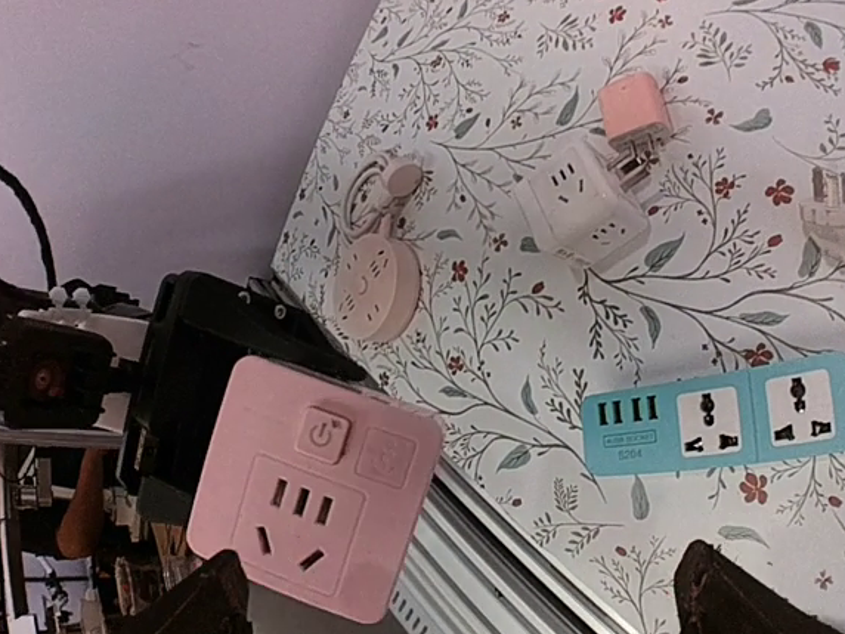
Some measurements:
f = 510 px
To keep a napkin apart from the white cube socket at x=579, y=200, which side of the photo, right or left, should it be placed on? left
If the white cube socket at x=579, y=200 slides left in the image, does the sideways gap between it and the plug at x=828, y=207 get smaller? no
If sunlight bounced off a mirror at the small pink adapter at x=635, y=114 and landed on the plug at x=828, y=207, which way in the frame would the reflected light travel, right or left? right
